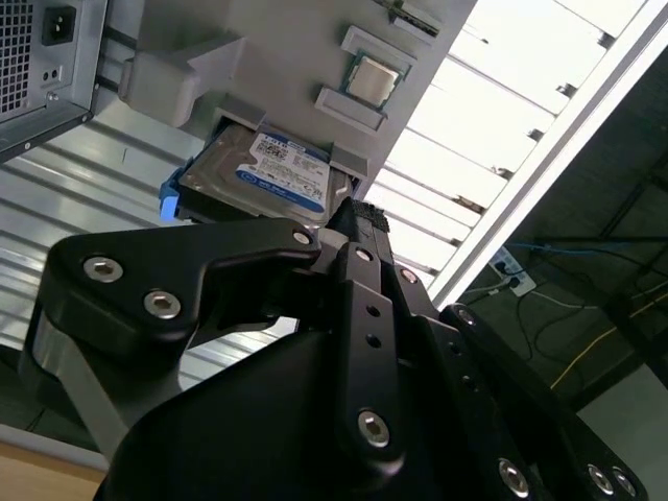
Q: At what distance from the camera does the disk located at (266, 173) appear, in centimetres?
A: 26.7 centimetres
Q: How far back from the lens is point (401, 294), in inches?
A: 4.6 inches
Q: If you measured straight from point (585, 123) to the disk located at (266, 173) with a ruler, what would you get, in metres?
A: 0.269 metres
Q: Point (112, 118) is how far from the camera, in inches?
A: 14.0 inches
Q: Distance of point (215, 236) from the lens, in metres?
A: 0.096 metres
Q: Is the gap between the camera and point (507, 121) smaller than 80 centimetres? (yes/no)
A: yes
